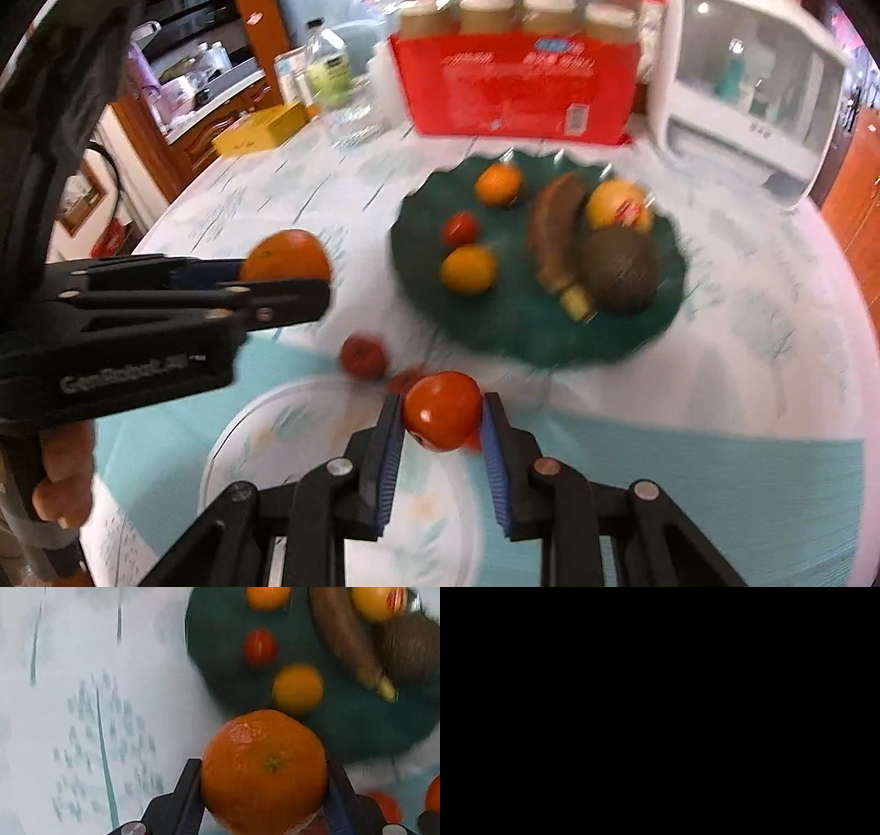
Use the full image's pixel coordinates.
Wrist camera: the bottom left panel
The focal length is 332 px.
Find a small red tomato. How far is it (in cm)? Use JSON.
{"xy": [260, 644], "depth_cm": 24.7}
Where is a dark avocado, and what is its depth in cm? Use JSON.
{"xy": [410, 649], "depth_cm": 23.5}
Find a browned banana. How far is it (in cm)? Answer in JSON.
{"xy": [345, 627], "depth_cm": 24.9}
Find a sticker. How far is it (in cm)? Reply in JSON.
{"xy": [396, 597], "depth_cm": 27.7}
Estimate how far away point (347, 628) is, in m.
0.248
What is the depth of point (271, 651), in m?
0.250
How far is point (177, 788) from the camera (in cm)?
9.7
